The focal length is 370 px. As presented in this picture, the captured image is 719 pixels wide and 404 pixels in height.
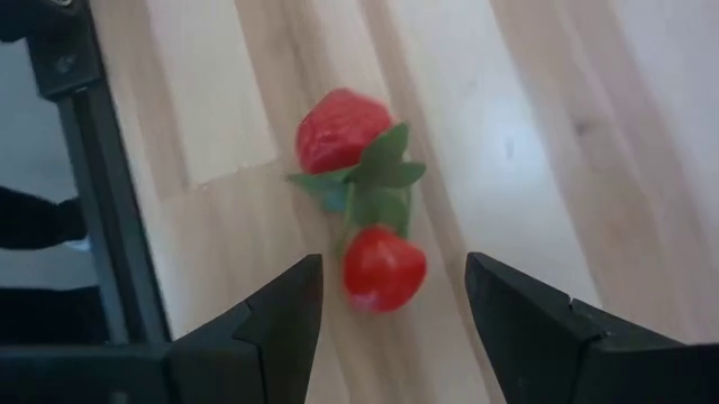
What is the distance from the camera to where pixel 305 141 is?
0.10 m

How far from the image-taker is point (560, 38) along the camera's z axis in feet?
0.41

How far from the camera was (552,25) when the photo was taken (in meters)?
0.12

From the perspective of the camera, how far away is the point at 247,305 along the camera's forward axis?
7.2 cm

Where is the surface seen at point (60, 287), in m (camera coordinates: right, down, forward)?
(-0.110, 0.030, 0.132)

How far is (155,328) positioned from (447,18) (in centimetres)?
14.9

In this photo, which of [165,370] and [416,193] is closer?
[165,370]

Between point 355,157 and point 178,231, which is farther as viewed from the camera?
point 178,231

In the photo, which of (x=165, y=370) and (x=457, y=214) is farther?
(x=457, y=214)

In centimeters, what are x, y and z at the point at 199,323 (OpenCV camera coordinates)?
(-5.6, 4.1, 12.6)

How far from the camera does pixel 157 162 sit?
13.2cm

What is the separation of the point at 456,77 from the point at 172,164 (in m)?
0.11

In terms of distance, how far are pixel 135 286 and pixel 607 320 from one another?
0.14 meters

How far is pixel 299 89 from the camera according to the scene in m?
0.13

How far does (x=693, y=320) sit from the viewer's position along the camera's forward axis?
11.4 centimetres

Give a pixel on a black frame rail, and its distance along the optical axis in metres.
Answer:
(101, 214), 0.130 metres

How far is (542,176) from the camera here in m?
0.12

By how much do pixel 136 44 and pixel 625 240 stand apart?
18.7 centimetres
